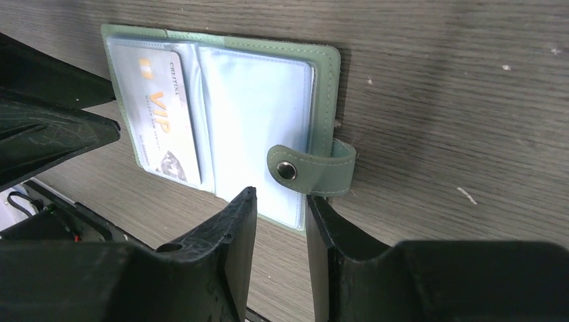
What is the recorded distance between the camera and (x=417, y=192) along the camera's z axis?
129 mm

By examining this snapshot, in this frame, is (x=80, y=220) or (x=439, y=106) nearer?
(x=439, y=106)

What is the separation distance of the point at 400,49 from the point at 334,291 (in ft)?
0.30

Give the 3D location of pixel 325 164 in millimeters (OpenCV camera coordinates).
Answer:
(17, 1, 125)

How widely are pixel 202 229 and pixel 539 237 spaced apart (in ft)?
0.41

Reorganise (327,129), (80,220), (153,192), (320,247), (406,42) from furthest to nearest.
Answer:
(80,220) > (153,192) > (327,129) > (406,42) > (320,247)

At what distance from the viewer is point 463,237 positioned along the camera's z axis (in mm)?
127

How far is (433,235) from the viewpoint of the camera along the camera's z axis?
13.4 centimetres

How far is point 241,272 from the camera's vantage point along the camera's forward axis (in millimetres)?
95

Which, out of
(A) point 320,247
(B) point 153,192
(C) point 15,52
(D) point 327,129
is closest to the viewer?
(A) point 320,247

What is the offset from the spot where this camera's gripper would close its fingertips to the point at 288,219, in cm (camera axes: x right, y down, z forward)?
(0.4, 1.7, 1.9)

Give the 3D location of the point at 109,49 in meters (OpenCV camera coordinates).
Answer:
(-0.108, -0.068, 0.174)

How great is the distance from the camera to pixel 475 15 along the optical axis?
0.09 meters

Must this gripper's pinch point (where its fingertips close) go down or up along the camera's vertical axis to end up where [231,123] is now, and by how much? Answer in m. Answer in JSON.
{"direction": "up", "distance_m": 0.038}

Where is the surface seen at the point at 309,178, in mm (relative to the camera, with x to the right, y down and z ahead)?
(10, 7, 129)

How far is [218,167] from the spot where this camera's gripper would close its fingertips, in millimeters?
50

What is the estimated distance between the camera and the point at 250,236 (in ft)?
0.39

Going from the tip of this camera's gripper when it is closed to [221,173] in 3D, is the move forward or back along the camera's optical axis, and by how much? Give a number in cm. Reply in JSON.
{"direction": "forward", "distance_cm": 3.0}

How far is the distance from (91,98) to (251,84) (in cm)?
13.7

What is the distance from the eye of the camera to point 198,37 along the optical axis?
0.15 m

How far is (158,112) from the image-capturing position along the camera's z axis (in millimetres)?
178

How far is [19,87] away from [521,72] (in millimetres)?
261

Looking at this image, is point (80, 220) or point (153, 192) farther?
point (80, 220)

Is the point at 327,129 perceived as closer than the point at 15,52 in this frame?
Yes

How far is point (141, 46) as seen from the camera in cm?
16.0

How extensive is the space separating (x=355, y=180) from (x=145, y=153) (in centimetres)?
14.7

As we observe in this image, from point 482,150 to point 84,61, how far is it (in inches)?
10.38
